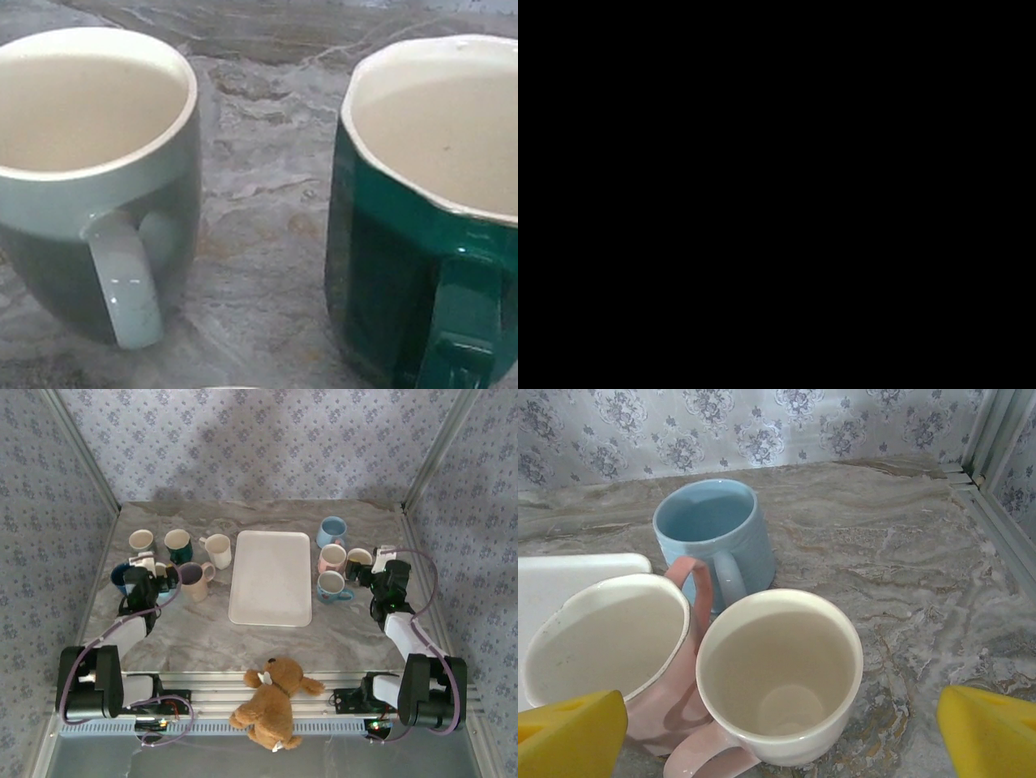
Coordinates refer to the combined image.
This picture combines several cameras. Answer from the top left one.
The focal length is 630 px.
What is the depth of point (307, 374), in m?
0.249
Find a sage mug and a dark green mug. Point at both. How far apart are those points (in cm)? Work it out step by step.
Sage mug: pixel (83, 172), depth ≈ 17.5 cm
Dark green mug: pixel (491, 219), depth ≈ 14.4 cm
Difference in the image plane ≈ 10.2 cm
Depth difference = 17.5 - 14.4 = 3.1 cm
Distance = √(difference in the image plane² + depth difference²) = √(10.2² + 3.1²) = 10.7 cm
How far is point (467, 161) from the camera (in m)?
0.202
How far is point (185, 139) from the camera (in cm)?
19.3
